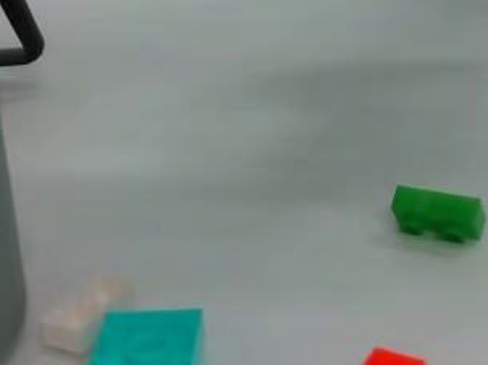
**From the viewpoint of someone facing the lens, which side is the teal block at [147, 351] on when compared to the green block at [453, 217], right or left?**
right

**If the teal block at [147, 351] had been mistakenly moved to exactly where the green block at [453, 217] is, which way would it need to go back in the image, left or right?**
left

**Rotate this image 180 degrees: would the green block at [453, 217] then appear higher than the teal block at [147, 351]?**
no

